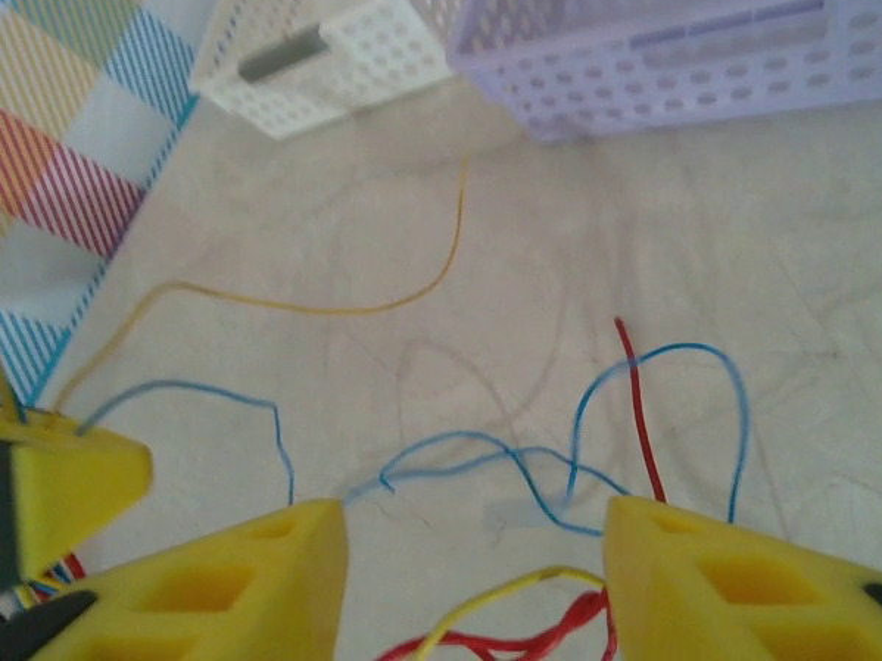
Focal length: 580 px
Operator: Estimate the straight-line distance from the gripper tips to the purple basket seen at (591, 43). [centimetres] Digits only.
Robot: 21.2
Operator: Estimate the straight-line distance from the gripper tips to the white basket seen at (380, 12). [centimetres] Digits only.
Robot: 33.8
